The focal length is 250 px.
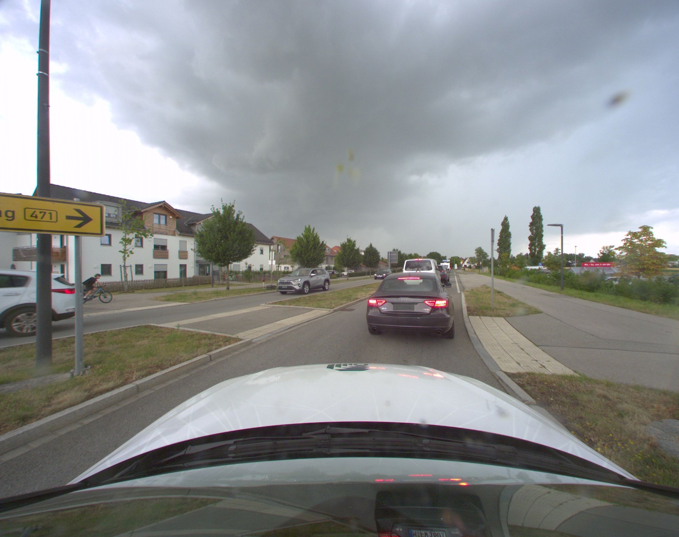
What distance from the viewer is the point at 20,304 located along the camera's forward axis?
19.9ft

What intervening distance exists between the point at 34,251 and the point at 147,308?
22.2m

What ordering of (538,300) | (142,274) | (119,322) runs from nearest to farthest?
(119,322) → (538,300) → (142,274)

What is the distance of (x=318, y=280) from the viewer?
669 inches

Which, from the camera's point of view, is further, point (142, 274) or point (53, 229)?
point (142, 274)

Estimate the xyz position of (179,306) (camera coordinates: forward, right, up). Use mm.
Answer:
(11619, -7541, -1768)

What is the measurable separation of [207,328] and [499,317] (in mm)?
7884

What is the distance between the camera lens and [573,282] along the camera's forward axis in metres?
19.8

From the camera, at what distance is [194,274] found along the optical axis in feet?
106

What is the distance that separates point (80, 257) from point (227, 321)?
83.5 feet

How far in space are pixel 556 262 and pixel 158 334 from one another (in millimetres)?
38539

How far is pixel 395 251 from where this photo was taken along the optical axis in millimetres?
74095

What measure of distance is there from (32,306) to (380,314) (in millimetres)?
8367

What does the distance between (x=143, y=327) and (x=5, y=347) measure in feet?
7.11

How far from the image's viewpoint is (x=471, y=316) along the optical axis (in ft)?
23.9

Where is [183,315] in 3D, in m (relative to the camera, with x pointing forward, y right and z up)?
(8.77, -5.54, -1.67)

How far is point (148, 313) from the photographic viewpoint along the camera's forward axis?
9498mm

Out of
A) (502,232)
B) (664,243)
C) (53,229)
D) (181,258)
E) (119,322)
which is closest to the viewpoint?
(53,229)

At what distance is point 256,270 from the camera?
37.0 meters

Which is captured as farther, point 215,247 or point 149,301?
point 215,247

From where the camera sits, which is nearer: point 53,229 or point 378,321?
point 53,229

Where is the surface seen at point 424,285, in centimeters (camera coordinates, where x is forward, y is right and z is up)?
(496, 157, -36)

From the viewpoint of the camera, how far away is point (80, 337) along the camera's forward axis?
5621 millimetres
